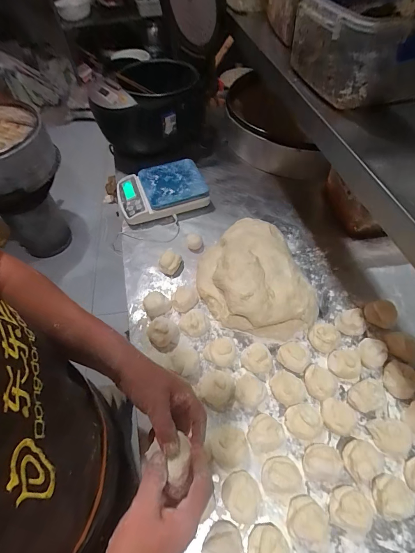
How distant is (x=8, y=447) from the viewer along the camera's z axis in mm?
225

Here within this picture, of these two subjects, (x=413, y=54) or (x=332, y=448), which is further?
(x=332, y=448)

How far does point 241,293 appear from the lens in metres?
0.538

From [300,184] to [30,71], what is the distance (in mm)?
2002

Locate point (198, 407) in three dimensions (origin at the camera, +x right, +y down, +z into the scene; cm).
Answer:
(-1.1, 16.0, 36.9)

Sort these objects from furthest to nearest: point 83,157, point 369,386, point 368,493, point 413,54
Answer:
point 83,157, point 369,386, point 368,493, point 413,54

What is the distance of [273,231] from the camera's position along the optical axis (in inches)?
26.16

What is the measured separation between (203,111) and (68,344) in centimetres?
77.3

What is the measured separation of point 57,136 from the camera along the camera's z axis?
1943mm

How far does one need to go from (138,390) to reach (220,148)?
2.458ft

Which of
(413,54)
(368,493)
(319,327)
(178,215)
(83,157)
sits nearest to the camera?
(413,54)

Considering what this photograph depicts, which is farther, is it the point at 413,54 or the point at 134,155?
the point at 134,155

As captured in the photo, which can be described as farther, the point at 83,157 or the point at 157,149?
the point at 83,157

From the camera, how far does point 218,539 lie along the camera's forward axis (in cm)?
38.6

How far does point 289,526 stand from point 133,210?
0.645m

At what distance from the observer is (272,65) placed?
1.913 ft

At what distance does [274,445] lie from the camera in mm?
470

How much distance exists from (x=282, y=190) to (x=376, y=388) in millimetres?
533

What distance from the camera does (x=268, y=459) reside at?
0.459 meters

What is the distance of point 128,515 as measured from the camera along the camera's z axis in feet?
0.923

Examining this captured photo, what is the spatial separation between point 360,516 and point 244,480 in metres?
0.153

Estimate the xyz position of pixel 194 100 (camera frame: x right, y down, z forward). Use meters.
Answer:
(-0.034, -0.484, 0.833)

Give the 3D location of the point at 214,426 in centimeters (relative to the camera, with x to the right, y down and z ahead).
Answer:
(1.1, 24.1, 48.7)
